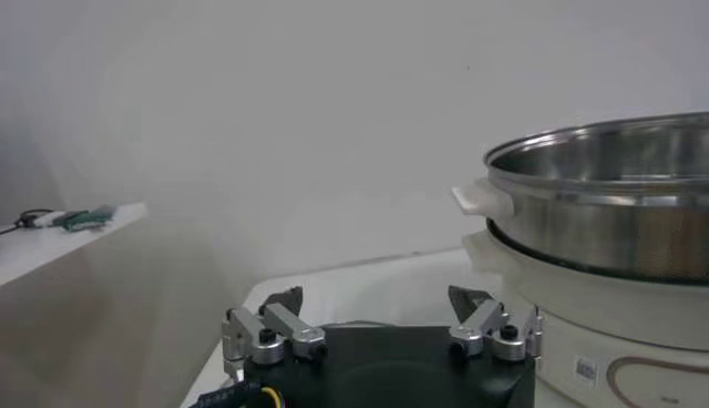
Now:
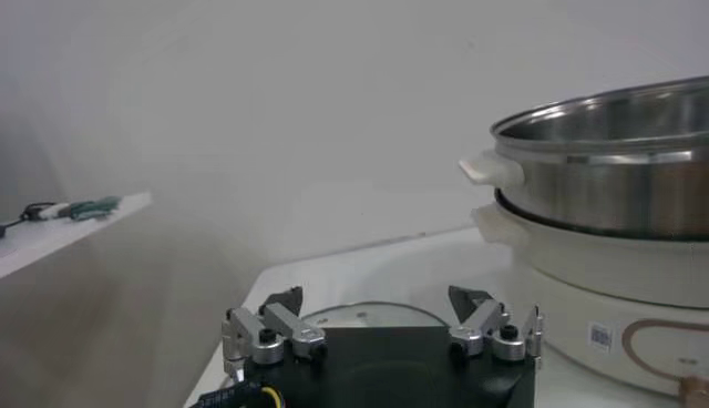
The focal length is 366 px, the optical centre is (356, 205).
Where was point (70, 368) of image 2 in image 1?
[56, 375]
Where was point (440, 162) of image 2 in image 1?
[436, 182]
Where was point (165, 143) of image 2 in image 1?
[164, 154]
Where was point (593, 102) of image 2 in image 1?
[584, 132]
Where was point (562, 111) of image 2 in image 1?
[554, 140]
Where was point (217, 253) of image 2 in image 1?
[211, 264]
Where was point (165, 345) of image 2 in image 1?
[155, 354]
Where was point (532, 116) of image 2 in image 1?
[525, 144]
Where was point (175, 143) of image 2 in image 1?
[174, 154]
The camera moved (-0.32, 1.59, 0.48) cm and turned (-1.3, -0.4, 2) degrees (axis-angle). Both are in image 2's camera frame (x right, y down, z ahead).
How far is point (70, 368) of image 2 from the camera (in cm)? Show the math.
Same point in image 1: (56, 375)
Lens distortion: small
Without the rotation = (56, 375) rotated by (1.3, 0.4, -2) degrees = (69, 374)
Parallax in y = 374 - 368 = 6 px, too small to triangulate
Depth: about 79.3 cm
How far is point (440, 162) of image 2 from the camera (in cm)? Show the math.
Same point in image 1: (436, 182)
Lens distortion: small
Without the rotation = (436, 182) rotated by (1.3, 0.4, -2) degrees = (438, 171)
Parallax in y = 171 - 162 = 9 px, too small to triangulate
Depth: about 66.3 cm
